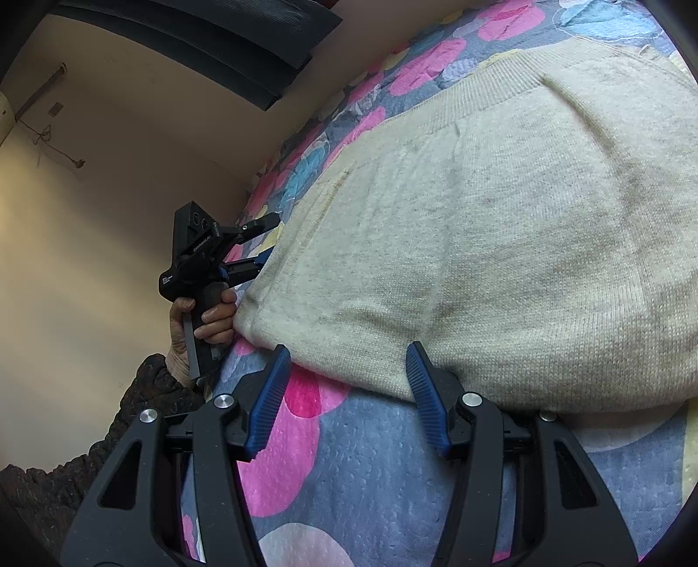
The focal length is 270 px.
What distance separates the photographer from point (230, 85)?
1.835 feet

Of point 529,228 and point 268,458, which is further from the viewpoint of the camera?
point 268,458

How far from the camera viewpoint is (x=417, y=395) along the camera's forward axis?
0.323ft

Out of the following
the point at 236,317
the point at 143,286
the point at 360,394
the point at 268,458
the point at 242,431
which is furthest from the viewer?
the point at 143,286

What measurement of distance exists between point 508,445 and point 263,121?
1081 millimetres

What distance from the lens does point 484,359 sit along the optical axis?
0.288 feet

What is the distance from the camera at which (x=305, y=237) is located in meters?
0.258

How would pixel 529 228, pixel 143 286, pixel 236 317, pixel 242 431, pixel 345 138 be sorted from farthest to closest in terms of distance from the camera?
pixel 143 286, pixel 345 138, pixel 236 317, pixel 529 228, pixel 242 431

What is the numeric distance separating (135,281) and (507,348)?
1281 mm

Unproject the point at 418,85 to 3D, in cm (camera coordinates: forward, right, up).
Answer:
(29.3, 9.7, 27.4)

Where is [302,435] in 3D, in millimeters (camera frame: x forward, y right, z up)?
(145, -28, -93)

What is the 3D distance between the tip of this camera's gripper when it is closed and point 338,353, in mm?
23

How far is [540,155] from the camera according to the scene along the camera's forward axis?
10.2cm

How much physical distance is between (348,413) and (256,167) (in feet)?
3.994

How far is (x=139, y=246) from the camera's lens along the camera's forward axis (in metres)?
0.925

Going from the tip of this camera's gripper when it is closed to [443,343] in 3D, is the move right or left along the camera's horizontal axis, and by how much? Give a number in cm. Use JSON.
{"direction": "right", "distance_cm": 3.9}

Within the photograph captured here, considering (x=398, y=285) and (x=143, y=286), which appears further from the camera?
(x=143, y=286)

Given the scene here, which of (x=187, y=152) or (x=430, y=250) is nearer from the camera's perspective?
(x=430, y=250)

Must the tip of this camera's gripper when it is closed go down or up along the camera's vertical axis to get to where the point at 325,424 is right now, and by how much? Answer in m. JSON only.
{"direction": "down", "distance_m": 0.043}

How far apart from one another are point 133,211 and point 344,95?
102.3 cm

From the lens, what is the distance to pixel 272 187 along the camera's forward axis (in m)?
0.691

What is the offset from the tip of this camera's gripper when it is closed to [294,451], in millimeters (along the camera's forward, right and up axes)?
(13, -34, -68)

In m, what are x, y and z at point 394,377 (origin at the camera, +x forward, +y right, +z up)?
(0.120, 0.022, -0.044)

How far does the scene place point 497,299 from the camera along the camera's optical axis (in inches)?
3.78

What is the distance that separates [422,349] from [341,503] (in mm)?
88

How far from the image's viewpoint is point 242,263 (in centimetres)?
34.0

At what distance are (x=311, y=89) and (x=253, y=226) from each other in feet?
2.212
